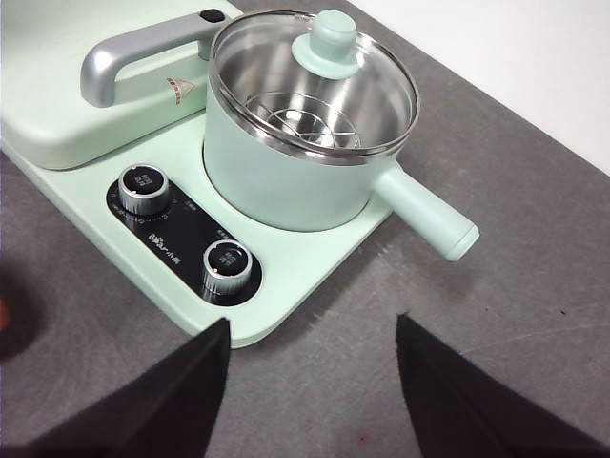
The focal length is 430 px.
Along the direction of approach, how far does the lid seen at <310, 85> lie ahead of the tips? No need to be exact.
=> Approximately 26 cm.
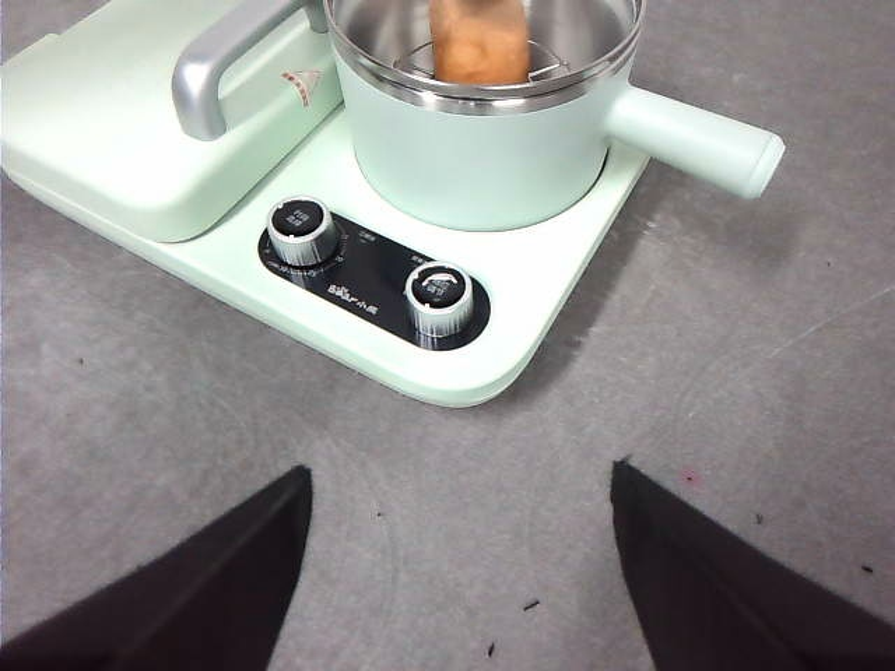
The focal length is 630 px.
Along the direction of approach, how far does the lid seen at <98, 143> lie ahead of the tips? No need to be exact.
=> Approximately 25 cm.
